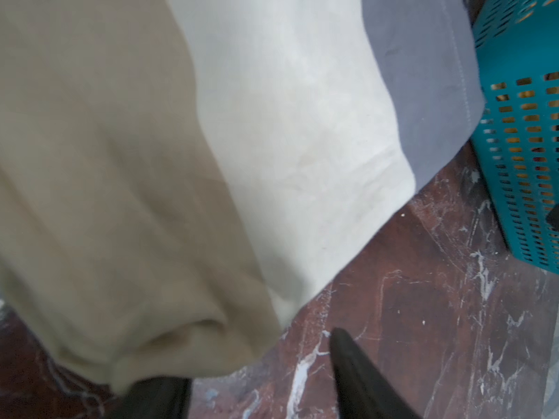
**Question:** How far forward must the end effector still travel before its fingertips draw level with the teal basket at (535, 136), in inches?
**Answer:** 5.0 inches

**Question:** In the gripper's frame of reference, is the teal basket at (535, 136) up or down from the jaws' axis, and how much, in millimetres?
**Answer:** 52 millimetres up

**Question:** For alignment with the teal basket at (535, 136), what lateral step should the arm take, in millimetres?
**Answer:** 218 millimetres to the right

